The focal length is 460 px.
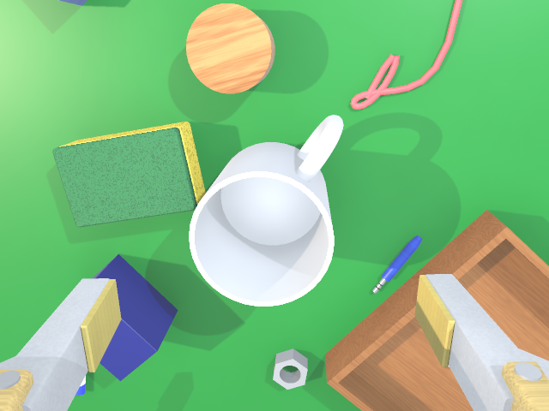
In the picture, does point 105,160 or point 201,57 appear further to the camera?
point 105,160

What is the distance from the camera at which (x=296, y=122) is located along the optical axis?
31.9 cm

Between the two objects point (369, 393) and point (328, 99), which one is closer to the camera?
point (328, 99)

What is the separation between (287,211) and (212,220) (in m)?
0.06

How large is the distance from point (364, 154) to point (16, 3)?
25.4 centimetres

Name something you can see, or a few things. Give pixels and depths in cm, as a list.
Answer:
- plug [399, 261]: 33.8 cm
- mug [268, 221]: 33.8 cm
- cylinder [230, 48]: 27.4 cm
- block [137, 319]: 32.4 cm
- tray [409, 353]: 36.5 cm
- nut [287, 377]: 37.5 cm

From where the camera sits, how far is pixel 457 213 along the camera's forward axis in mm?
331

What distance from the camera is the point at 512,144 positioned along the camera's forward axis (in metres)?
0.31

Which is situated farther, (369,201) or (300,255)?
(369,201)

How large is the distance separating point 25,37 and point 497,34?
31.1 cm

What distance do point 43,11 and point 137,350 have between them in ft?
0.78

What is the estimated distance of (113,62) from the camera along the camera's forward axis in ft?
1.03

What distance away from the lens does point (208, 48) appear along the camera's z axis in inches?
10.81

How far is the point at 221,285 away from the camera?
26.6 centimetres

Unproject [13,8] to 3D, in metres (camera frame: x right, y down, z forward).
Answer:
(-0.173, -0.131, 0.308)

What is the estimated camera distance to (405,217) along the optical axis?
13.16 inches

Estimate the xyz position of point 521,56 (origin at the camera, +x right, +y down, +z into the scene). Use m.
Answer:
(0.158, -0.096, 0.297)

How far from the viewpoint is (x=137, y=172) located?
0.987 ft
